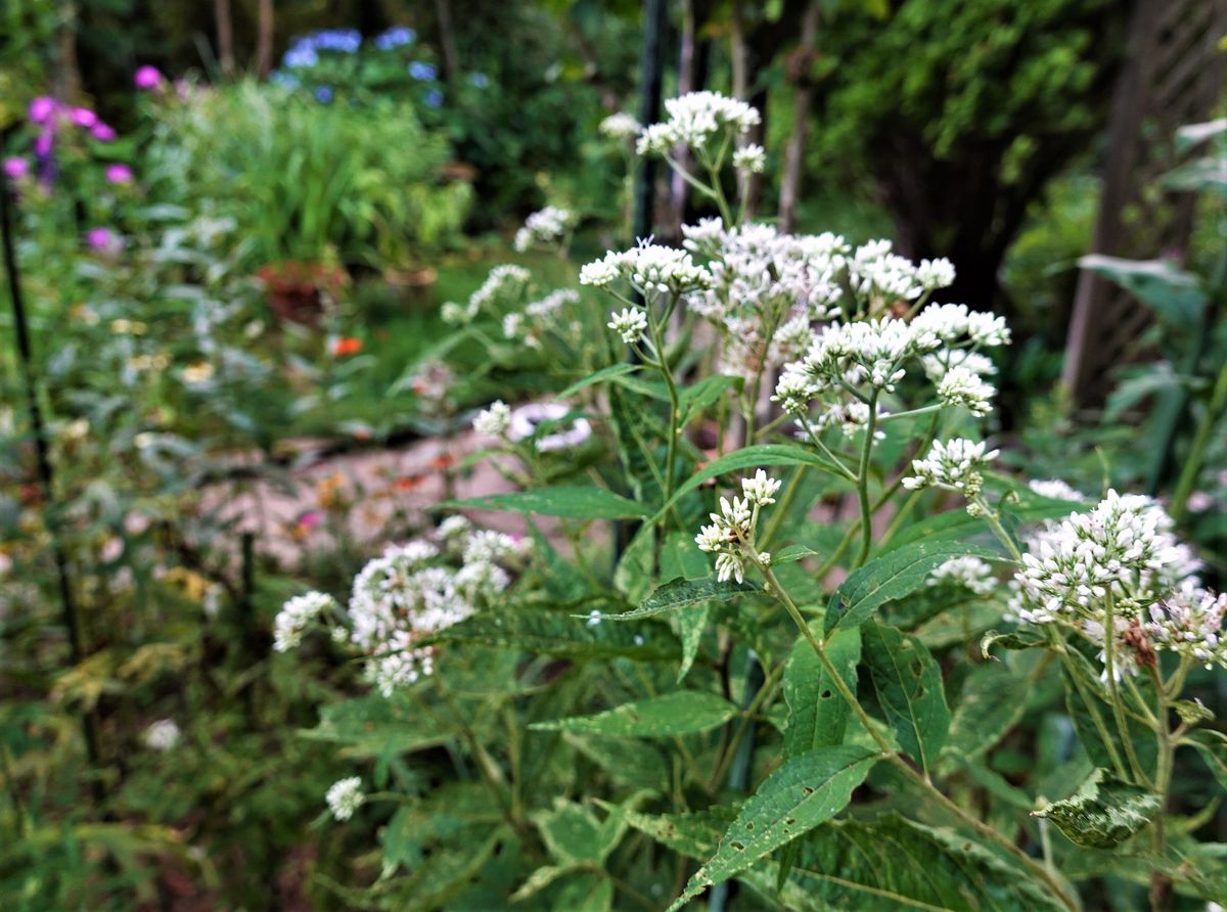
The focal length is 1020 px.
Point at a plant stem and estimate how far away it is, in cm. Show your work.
Pixel: (865, 484)
Opposite edges: (861, 564), (875, 388)
Apparent size = sqrt((875 - 861)^2 + (564 - 388)^2) = 177 px
Actual size: about 7.3 cm
Depth = focal length * actual size / apparent size = 1020 * 7.3 / 177 = 42.1 cm
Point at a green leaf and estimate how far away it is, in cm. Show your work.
Pixel: (558, 636)
Opposite edges: (423, 638), (676, 643)
Apparent size = sqrt((676 - 423)^2 + (643 - 638)^2) = 253 px
Actual size: about 11.8 cm
Depth = focal length * actual size / apparent size = 1020 * 11.8 / 253 = 47.6 cm
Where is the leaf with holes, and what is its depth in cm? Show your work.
Pixel: (651, 717)
Opposite edges: (529, 727), (735, 708)
Apparent size = sqrt((735 - 529)^2 + (727 - 708)^2) = 207 px
Actual size: about 9.5 cm
Depth = focal length * actual size / apparent size = 1020 * 9.5 / 207 = 46.8 cm
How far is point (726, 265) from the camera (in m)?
0.489
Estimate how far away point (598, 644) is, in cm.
47.7
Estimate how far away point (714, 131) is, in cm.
54.5
